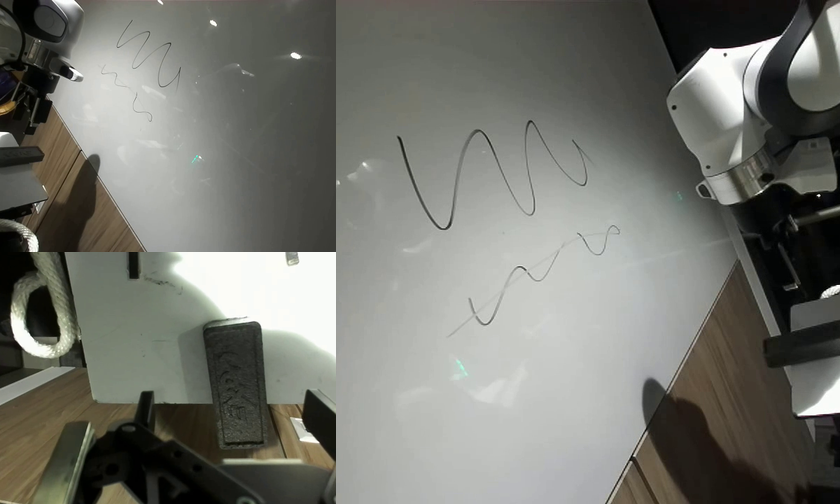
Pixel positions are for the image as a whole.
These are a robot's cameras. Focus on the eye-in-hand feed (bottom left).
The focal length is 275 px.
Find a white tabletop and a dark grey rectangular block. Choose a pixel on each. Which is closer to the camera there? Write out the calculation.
White tabletop: pixel (136, 349), depth ≈ 29.1 cm
Dark grey rectangular block: pixel (236, 383), depth ≈ 25.5 cm
Compare the depths: 25.5 < 29.1
Closer to the camera: dark grey rectangular block
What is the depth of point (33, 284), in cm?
33.2
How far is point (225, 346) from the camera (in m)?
0.246
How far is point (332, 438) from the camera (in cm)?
13.1
